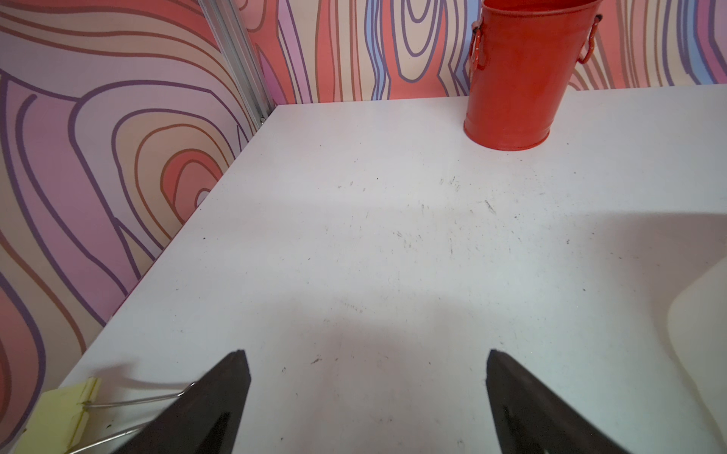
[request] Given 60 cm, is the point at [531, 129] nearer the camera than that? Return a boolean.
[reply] True
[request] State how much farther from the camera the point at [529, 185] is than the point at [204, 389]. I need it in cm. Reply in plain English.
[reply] Roughly 15.7 cm.
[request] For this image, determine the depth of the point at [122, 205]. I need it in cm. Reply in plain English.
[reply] Depth: 27.1 cm.
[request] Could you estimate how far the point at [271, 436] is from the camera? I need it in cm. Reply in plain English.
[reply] 14.6 cm from the camera.
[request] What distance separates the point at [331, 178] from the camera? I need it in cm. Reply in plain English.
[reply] It's about 28.7 cm away.
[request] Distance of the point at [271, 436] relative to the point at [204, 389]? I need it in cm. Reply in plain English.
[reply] 8.9 cm
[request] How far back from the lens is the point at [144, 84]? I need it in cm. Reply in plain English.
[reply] I'd say 28.3 cm.
